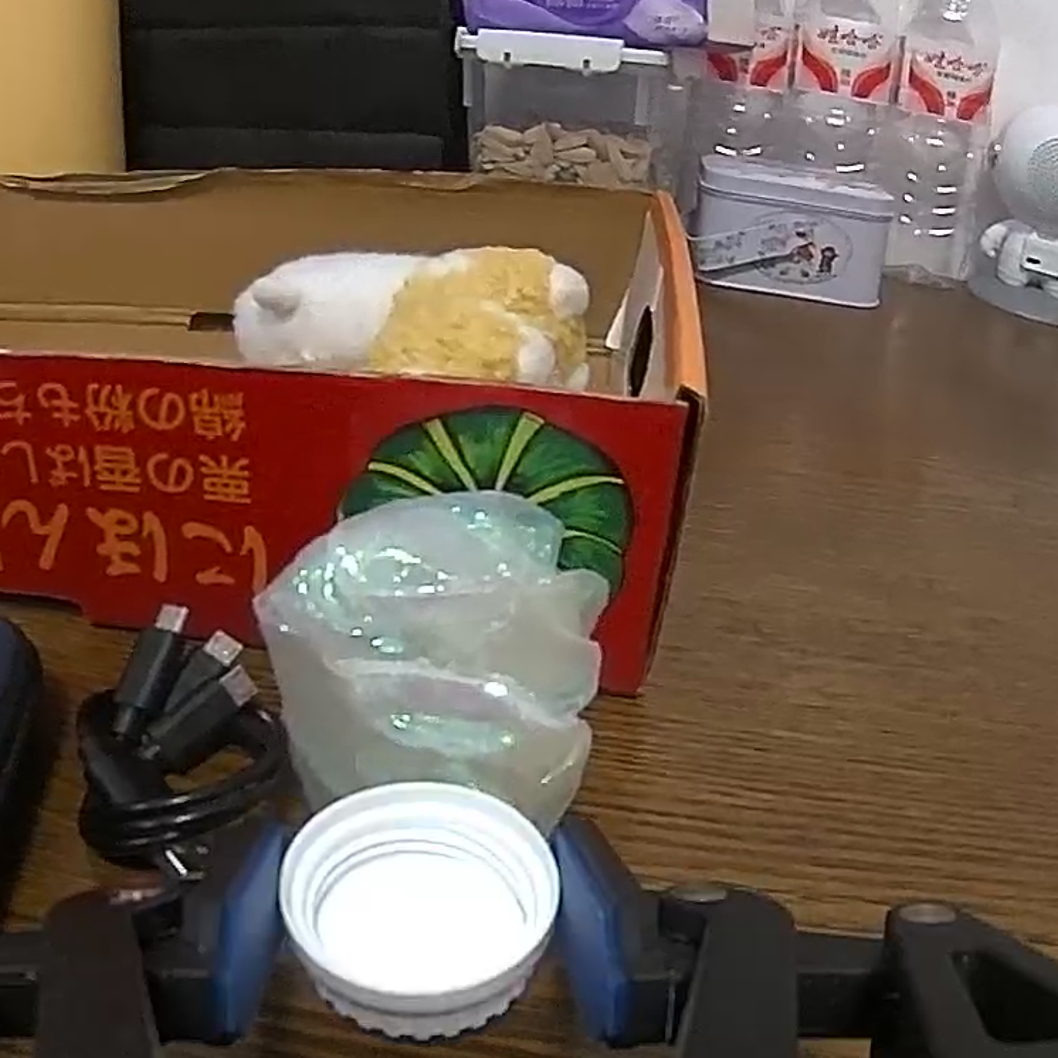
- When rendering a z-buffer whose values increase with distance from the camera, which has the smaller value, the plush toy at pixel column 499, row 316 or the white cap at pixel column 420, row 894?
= the white cap
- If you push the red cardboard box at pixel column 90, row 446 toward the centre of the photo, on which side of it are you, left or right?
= left
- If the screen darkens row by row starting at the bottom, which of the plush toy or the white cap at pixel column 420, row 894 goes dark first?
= the white cap
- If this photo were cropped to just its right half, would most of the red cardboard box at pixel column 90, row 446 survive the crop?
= no
